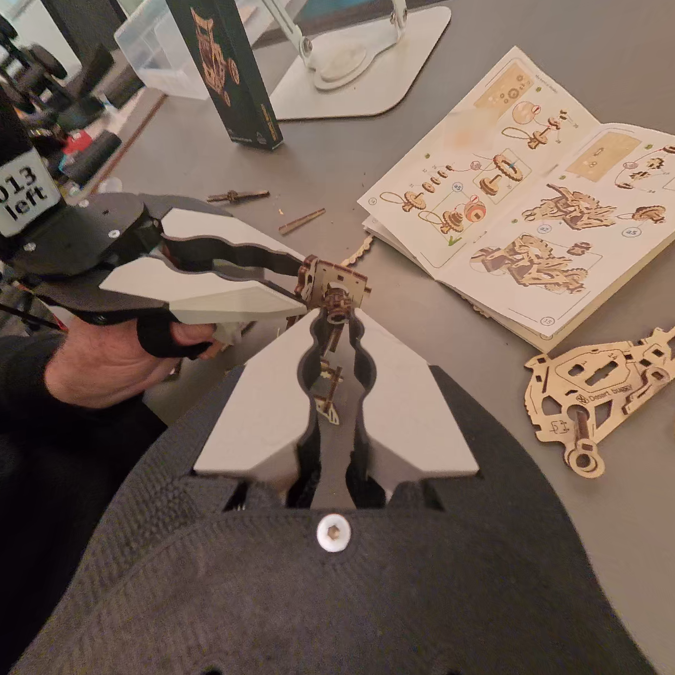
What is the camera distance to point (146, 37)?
55.9 cm

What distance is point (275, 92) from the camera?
41.8cm

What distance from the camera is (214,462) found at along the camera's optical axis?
0.07m

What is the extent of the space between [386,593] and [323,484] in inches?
6.47

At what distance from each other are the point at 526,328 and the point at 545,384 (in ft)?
0.11

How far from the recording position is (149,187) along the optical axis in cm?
47.8

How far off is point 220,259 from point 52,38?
560.2cm

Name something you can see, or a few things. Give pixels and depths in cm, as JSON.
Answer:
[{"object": "flat body panel", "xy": [591, 397], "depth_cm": 15.2}]

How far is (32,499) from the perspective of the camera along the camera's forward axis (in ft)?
0.62

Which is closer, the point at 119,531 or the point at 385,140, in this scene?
the point at 119,531

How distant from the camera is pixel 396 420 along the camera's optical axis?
75 mm

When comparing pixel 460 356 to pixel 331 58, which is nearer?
pixel 460 356

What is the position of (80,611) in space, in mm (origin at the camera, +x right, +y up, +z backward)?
(-39, -42, -43)

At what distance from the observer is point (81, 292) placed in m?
0.14

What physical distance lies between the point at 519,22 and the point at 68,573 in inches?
23.18

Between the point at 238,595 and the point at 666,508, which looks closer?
the point at 238,595

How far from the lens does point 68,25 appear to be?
1185mm

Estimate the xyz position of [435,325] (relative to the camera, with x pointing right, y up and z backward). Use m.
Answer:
(0.071, 0.008, -0.204)
